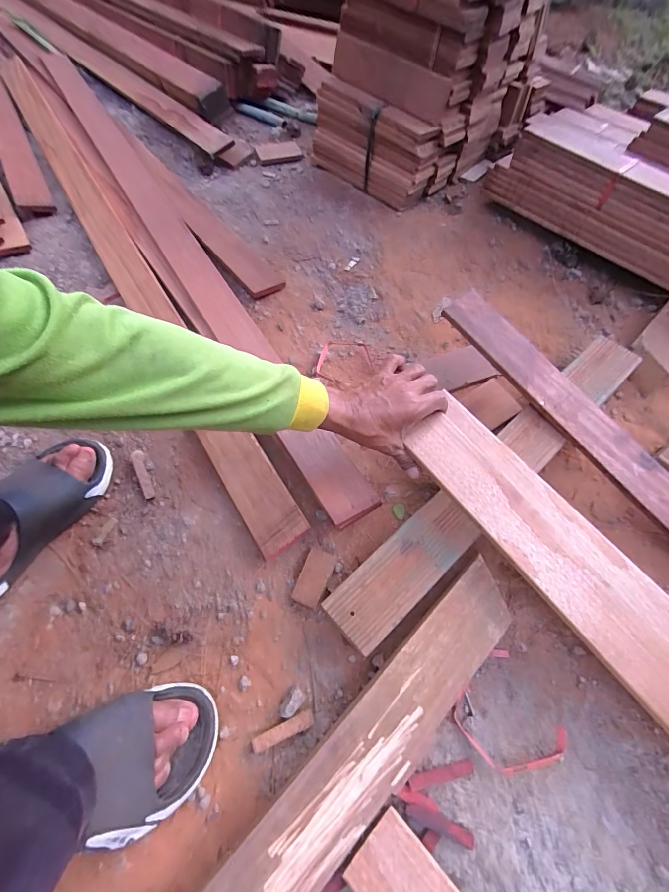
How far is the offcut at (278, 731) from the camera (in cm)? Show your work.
Endpoints: (251, 749), (313, 715)
True size ≈ 7.1 cm
Apparent size = sqrt((313 - 251)^2 + (749 - 715)^2) = 71 px
Focal length ≈ 400 px
Depth = focal length * true size / apparent size = 400 * 7.1 / 71 = 40.0 cm
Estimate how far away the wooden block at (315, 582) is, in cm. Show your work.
Endpoints: (325, 551), (302, 605)
True size ≈ 7.0 cm
Apparent size = sqrt((325 - 302)^2 + (605 - 551)^2) = 59 px
Depth = focal length * true size / apparent size = 400 * 7.0 / 59 = 47.5 cm
